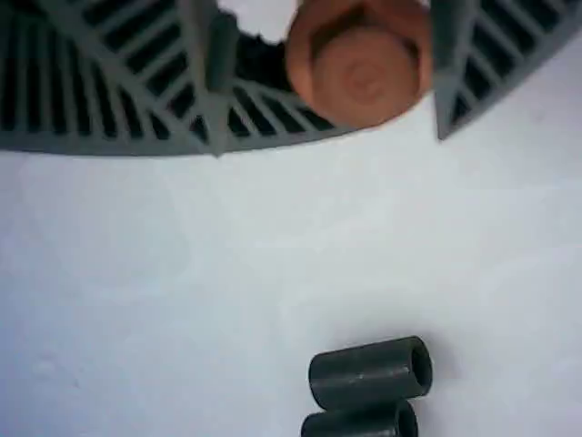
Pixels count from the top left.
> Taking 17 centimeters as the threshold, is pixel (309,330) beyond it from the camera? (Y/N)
Y
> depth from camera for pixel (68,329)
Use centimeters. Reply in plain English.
In camera coordinates, pixel (68,329) has a depth of 18.8 centimeters.
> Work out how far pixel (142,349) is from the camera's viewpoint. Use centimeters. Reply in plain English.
Along the camera's viewing axis, pixel (142,349) is 19.3 centimeters out.
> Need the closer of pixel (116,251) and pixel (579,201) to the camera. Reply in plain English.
The nearer to the camera, of pixel (116,251) and pixel (579,201), is pixel (116,251).
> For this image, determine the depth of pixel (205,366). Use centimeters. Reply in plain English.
Pixel (205,366) sits 19.9 centimeters from the camera.
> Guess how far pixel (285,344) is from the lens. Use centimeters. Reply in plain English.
Pixel (285,344) sits 21.3 centimeters from the camera.
